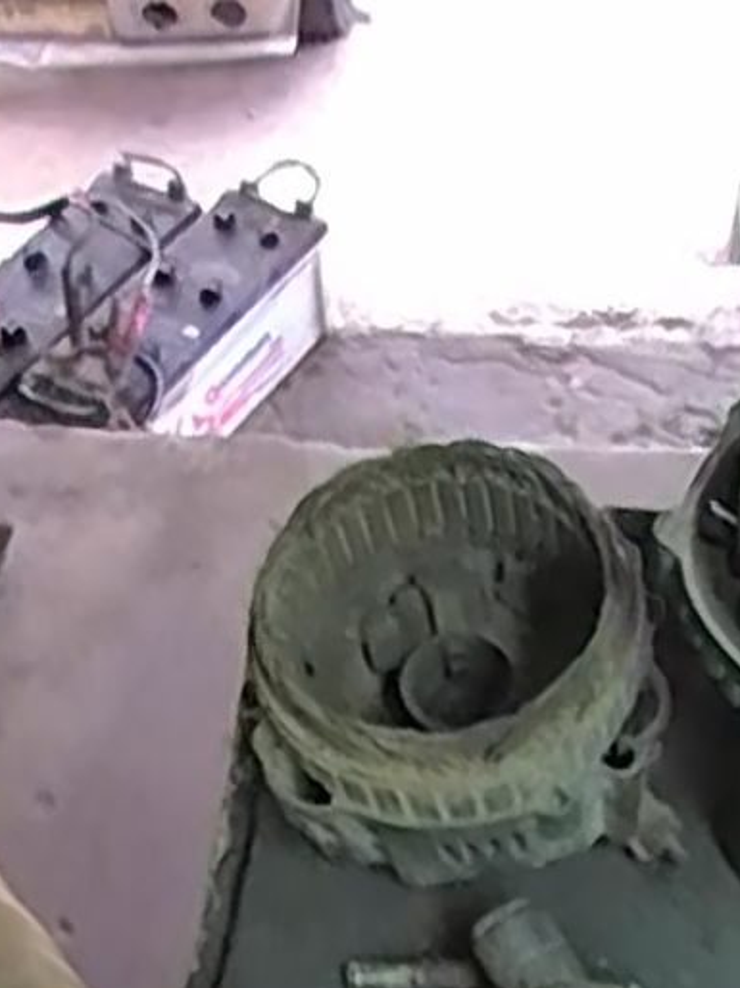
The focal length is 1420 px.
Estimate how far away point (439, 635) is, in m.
0.45
